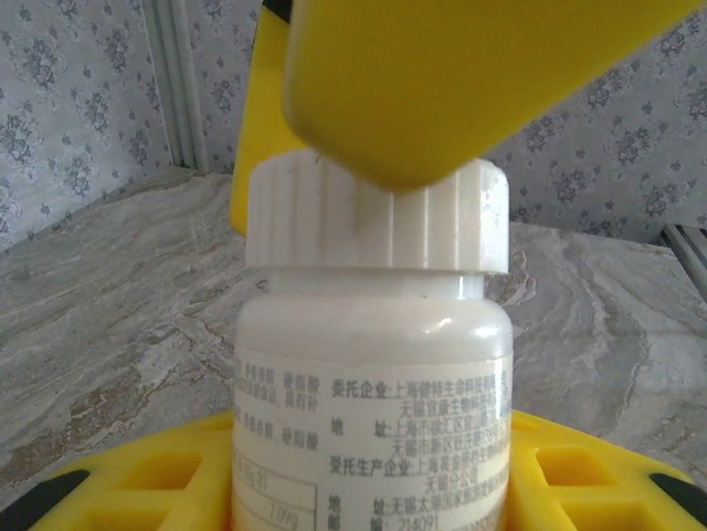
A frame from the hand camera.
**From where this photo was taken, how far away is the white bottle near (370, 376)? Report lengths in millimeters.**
49 millimeters.

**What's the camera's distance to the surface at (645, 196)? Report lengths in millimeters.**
580 millimeters.

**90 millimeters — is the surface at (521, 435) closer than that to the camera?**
Yes.

